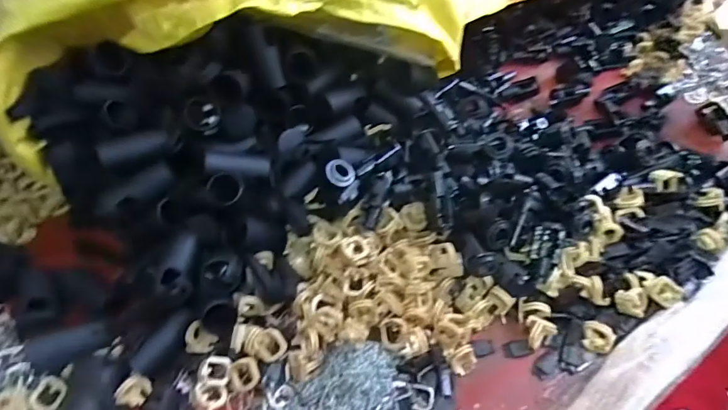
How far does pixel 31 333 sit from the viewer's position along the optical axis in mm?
382

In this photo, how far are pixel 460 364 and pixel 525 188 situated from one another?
17.2 centimetres

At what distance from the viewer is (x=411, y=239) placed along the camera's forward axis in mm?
403

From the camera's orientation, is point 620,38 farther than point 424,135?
Yes

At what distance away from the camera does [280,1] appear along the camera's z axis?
387 millimetres

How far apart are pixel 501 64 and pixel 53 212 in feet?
1.999

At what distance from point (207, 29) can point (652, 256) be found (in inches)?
17.79

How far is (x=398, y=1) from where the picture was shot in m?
0.423

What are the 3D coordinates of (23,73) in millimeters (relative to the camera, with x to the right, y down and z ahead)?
(-298, -115, 383)

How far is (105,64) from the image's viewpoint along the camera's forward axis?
409 mm

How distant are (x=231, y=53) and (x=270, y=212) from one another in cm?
15.0

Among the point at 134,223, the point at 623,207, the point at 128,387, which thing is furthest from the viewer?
the point at 623,207

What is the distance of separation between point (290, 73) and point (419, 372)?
11.99 inches

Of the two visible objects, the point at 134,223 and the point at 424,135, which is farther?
the point at 424,135

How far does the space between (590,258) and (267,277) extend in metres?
0.291

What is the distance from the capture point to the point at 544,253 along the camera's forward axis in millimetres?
389

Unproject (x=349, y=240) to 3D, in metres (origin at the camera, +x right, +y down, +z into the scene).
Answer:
(-0.013, 0.032, 0.388)

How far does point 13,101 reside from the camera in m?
0.373

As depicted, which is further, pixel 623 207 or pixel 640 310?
pixel 623 207

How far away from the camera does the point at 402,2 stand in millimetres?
424

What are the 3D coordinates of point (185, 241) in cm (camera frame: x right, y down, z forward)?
(-16.0, 3.2, 39.2)

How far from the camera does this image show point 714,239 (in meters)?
0.404

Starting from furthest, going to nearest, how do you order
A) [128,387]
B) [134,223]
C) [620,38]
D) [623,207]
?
[620,38], [623,207], [134,223], [128,387]
